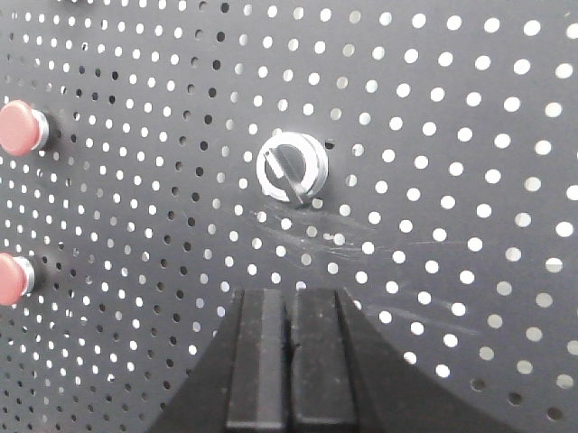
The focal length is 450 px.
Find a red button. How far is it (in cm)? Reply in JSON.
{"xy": [19, 124], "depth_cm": 31.8}
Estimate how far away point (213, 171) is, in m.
0.277
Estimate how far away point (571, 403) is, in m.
0.201
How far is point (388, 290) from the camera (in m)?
0.235
